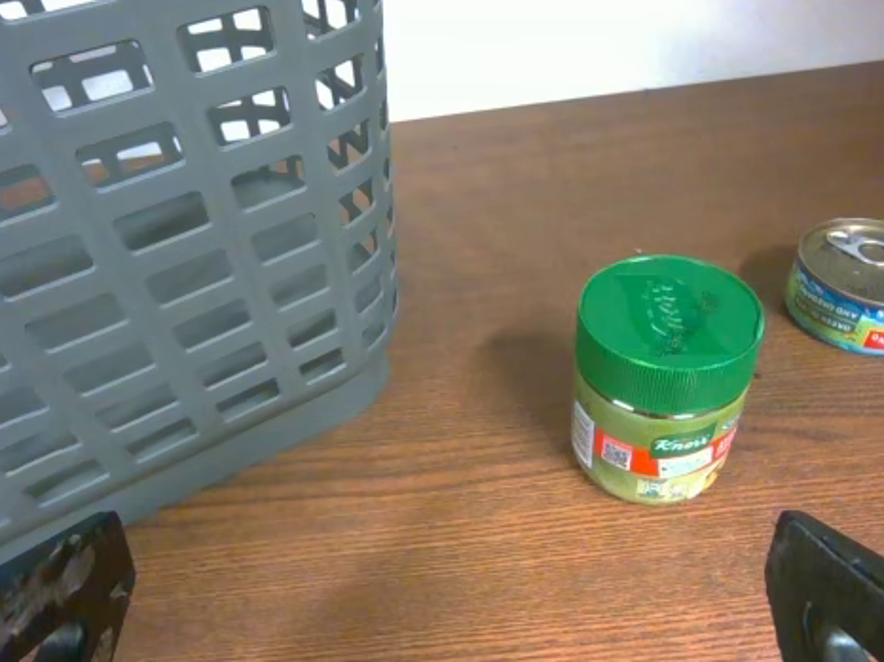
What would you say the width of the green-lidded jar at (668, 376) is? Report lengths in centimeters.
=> 6.0 cm
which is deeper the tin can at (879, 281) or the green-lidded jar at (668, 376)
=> The tin can
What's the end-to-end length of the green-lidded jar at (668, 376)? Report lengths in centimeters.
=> 10.0 cm
